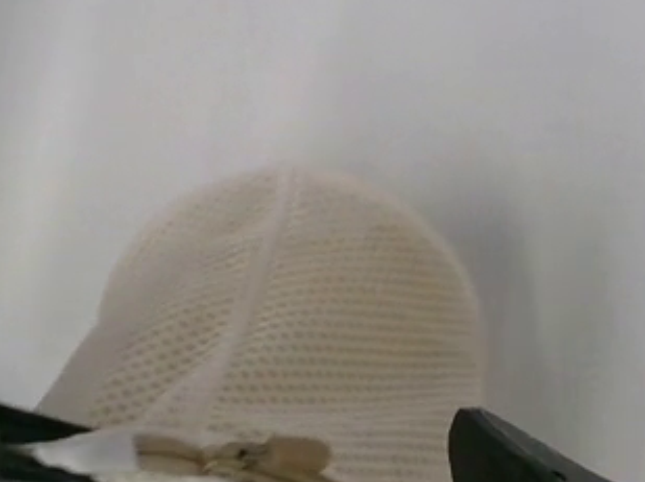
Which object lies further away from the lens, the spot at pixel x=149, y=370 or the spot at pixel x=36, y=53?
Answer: My answer is the spot at pixel x=36, y=53.
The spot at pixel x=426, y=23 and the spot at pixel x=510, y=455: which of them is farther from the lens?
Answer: The farther one is the spot at pixel x=426, y=23.
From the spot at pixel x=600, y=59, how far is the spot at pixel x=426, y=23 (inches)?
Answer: Straight line: 3.6 inches.
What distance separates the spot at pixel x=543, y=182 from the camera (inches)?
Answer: About 15.6 inches from the camera.
